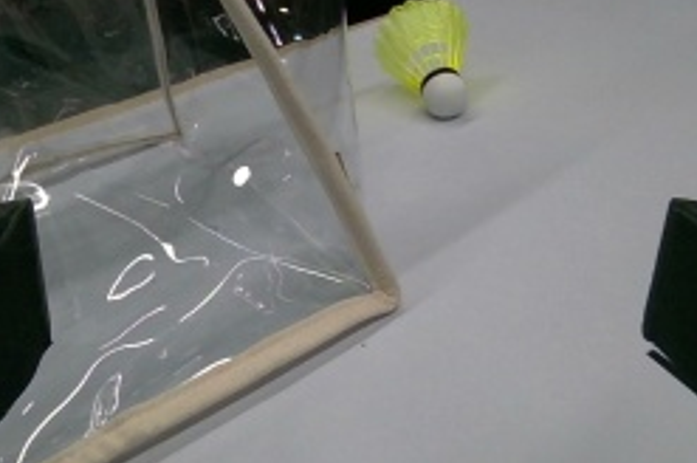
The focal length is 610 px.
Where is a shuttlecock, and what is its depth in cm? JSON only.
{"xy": [421, 29], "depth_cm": 39.2}
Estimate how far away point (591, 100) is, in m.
0.374
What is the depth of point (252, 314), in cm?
23.4
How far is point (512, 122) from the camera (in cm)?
35.9
